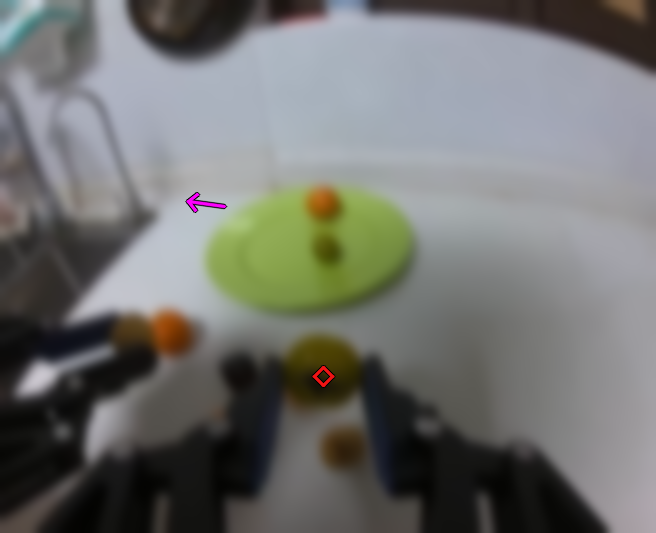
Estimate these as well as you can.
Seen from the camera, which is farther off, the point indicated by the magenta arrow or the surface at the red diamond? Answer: point indicated by the magenta arrow
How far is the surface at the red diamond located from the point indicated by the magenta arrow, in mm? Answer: 477
